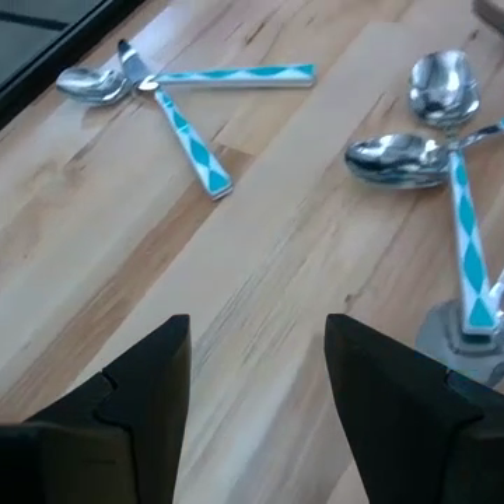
Straight-line range from the fingertips to the spoon at (401, 161): 17 cm.
For the fingertips to be even with the knife at (214, 177), the arm must advance 18 cm.
